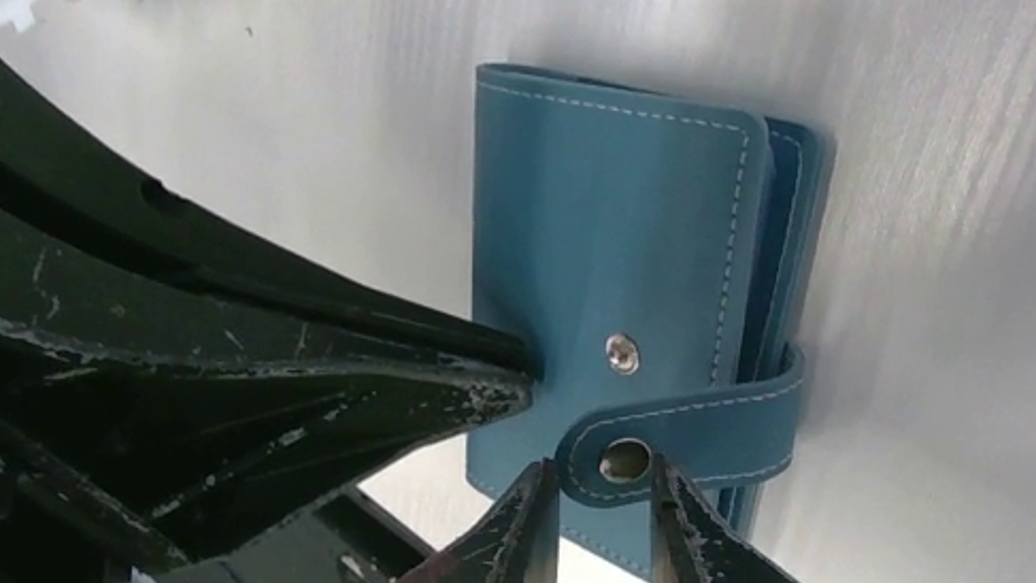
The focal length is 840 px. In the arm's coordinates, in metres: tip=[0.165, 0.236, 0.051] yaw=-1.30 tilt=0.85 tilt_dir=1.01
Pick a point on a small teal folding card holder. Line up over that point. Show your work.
Small teal folding card holder: at (647, 224)
Spot straight below the gripper: (604, 477)
Gap right in the picture ≈ -0.007 m (measured parallel to the ground, though from here the point appears right of the landing spot)
Gap up in the picture ≈ 0.042 m
Picture right, in the arm's axes = (cos(yaw), sin(yaw)) = (cos(-1.30), sin(-1.30)) = (0.267, -0.964)
Picture up, in the arm's axes = (-sin(yaw), cos(yaw)) = (0.964, 0.267)
Move = gap right × picture right + gap up × picture up = -0.007 × (0.267, -0.964) + 0.042 × (0.964, 0.267) = (0.039, 0.018) m
Goal = tip + move = (0.165, 0.236) + (0.039, 0.018) = (0.204, 0.254) m
Distance to move = √(0.039² + 0.018²) = 0.043 m
Lined up before moving (within 0.02 m)? 0.043 ≥ 0.02, so no
